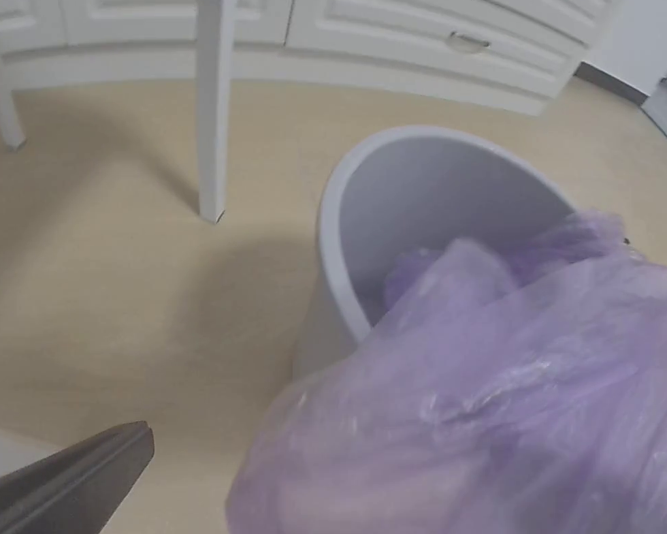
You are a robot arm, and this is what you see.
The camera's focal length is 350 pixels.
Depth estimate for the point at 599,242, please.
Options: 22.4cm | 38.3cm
22.4cm
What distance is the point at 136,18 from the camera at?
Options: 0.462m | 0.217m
0.462m
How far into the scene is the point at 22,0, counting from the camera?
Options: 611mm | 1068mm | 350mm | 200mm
350mm
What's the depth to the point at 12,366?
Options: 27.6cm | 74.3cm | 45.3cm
27.6cm
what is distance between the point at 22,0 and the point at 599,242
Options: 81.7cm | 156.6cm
81.7cm
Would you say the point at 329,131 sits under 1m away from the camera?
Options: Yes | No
Yes
